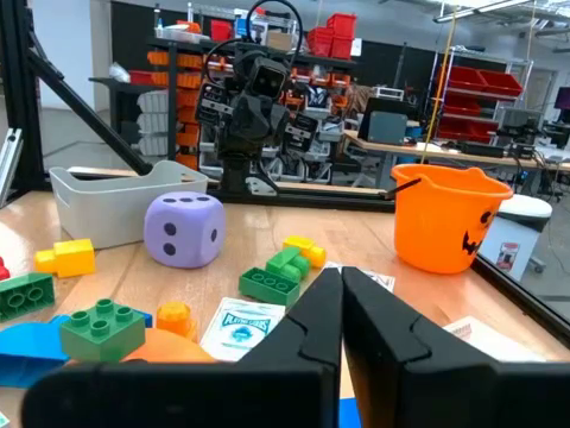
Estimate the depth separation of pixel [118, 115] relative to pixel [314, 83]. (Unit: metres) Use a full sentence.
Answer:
Behind pixel [314, 83], at a greater camera distance, sits pixel [118, 115], by 1.40 m.
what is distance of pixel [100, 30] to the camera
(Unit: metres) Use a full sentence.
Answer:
Pixel [100, 30] appears at a camera distance of 4.32 m.
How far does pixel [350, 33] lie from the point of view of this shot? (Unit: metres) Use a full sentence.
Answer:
Pixel [350, 33] has a depth from the camera of 2.18 m.
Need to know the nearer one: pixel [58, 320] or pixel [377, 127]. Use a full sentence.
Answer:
Looking at pixel [58, 320] and pixel [377, 127], the camera sits closer to pixel [58, 320].
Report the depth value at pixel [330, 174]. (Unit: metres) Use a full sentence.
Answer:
Measured from the camera, pixel [330, 174] is 2.42 m away.
